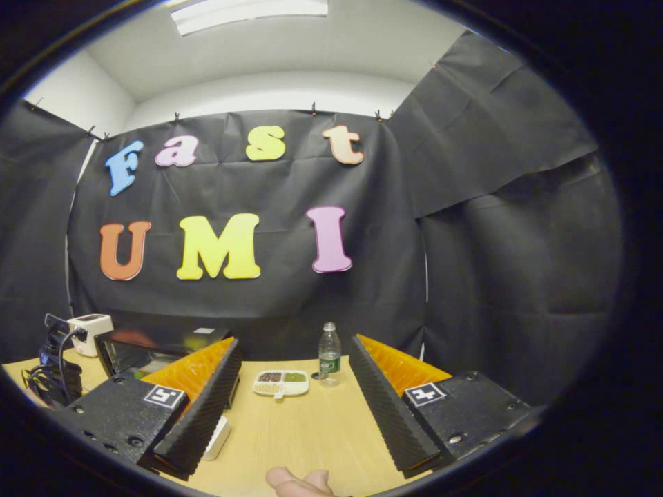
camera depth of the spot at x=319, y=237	0.892 metres
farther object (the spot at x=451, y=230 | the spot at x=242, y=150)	The spot at x=242, y=150
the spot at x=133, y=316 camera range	0.613 metres
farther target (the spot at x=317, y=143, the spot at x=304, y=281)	The spot at x=317, y=143
